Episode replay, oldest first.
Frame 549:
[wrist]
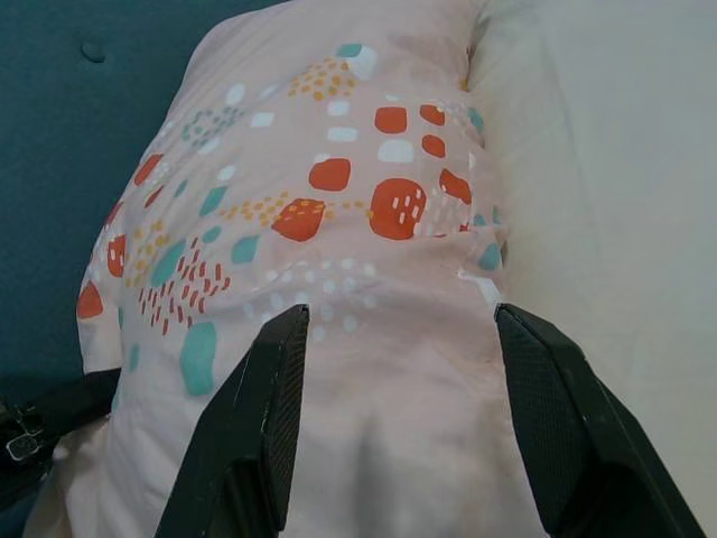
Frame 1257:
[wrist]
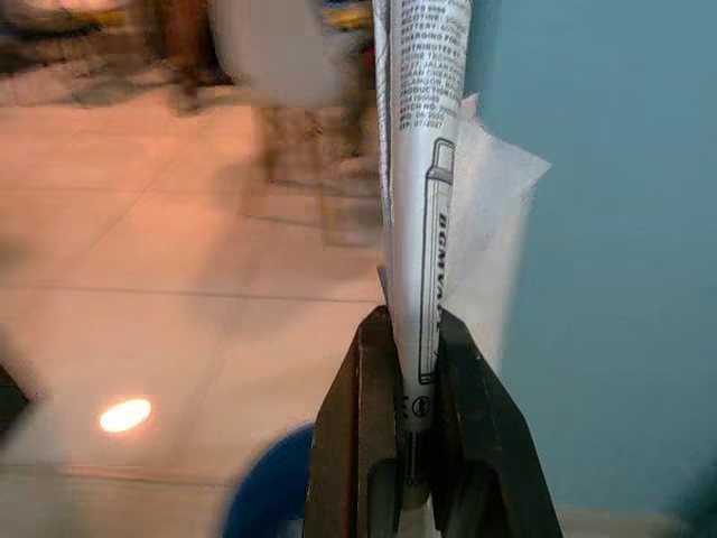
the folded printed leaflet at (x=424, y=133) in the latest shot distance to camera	70 mm
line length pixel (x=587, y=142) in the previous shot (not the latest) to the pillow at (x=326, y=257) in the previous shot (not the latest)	212 mm
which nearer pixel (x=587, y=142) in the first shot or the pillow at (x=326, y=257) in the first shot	the pillow at (x=326, y=257) in the first shot
